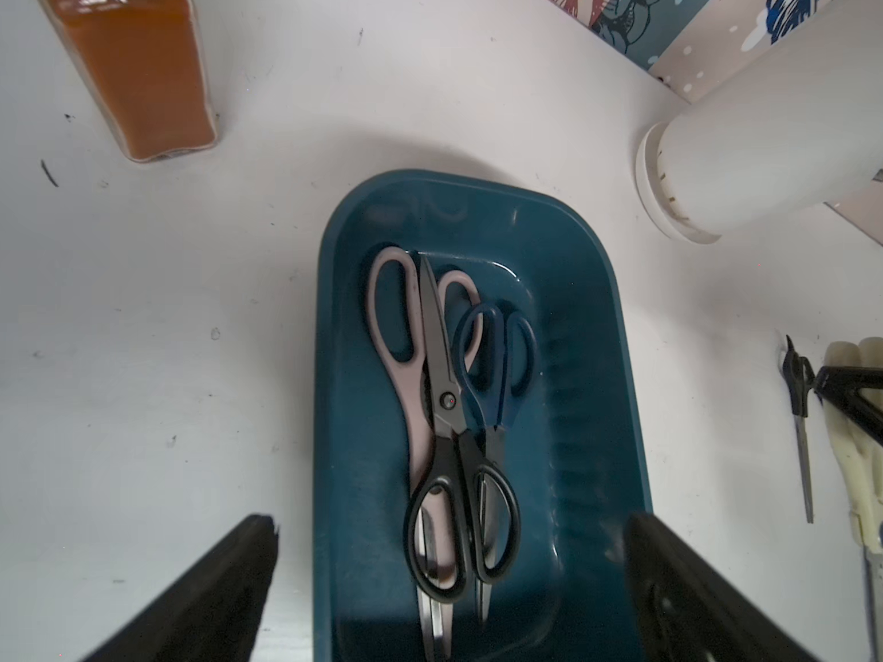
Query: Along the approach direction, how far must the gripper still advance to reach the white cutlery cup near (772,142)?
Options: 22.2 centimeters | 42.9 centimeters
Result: 22.2 centimeters
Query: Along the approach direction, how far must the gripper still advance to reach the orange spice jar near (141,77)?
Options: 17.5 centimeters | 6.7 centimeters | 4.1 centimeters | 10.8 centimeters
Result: 10.8 centimeters
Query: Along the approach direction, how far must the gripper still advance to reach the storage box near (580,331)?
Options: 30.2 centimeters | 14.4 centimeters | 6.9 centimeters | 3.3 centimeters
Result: 14.4 centimeters
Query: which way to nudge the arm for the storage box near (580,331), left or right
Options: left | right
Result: right
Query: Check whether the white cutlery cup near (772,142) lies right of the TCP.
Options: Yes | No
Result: Yes
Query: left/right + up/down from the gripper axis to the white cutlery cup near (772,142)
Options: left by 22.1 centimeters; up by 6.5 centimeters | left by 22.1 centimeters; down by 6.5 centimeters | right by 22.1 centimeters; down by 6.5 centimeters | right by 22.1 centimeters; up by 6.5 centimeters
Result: right by 22.1 centimeters; up by 6.5 centimeters
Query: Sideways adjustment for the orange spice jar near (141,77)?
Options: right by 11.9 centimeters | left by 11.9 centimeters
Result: left by 11.9 centimeters
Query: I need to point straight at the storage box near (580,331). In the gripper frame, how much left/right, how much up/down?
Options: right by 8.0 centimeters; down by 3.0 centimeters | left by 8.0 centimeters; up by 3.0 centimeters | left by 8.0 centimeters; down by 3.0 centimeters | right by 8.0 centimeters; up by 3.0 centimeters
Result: right by 8.0 centimeters; down by 3.0 centimeters
